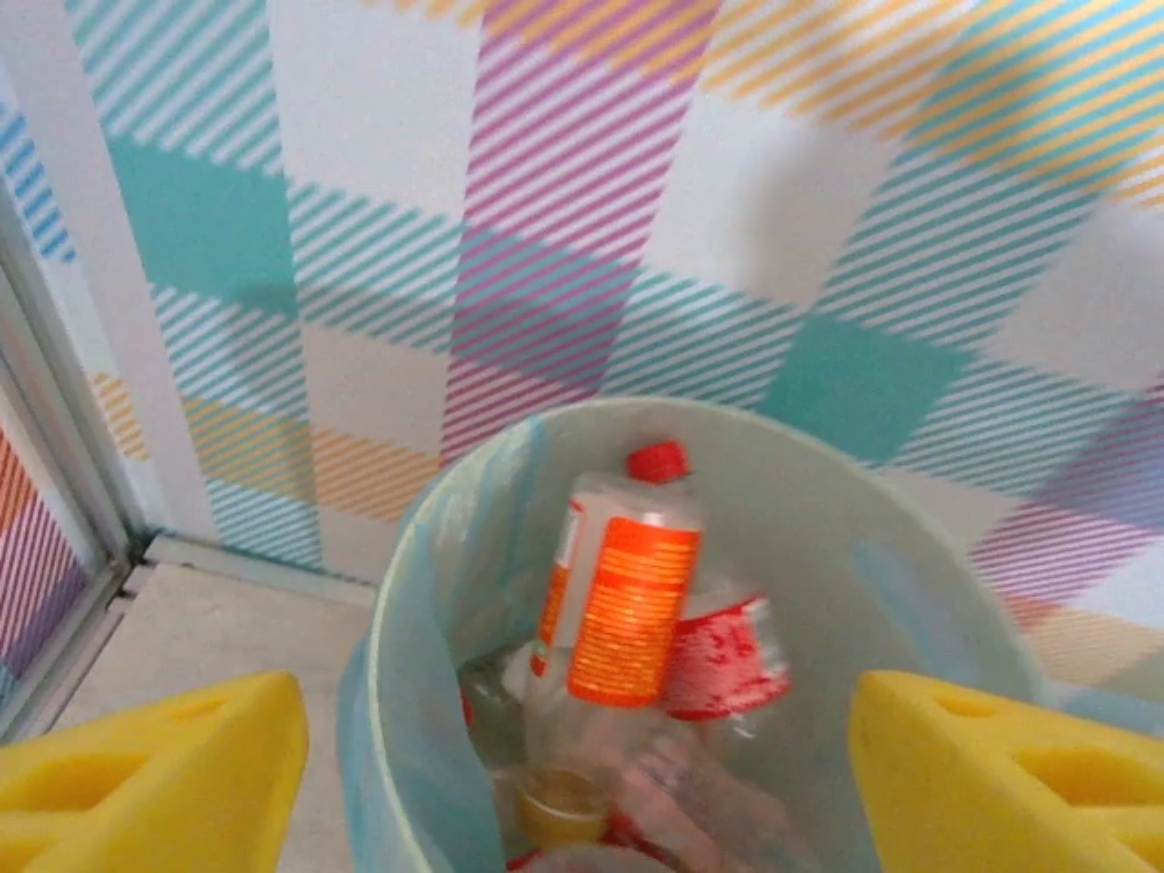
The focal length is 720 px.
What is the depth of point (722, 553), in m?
0.424
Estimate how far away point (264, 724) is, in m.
0.082
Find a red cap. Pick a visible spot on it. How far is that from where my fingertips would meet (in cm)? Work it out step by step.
Where the fingertips would meet: at (577, 709), depth: about 9.3 cm
Red cap: at (661, 462), depth: about 34.5 cm
Ahead = object depth - fingertip depth = 34.5 - 9.3 = 25.2 cm
Right of the fingertips: about 4.2 cm
Down from the fingertips: about -2.4 cm
Total distance = sqrt(ahead^2 + right^2 + down^2) = sqrt(25.2^2 + 4.2^2 + (-2.4)^2) = 25.7 cm
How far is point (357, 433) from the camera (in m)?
0.466
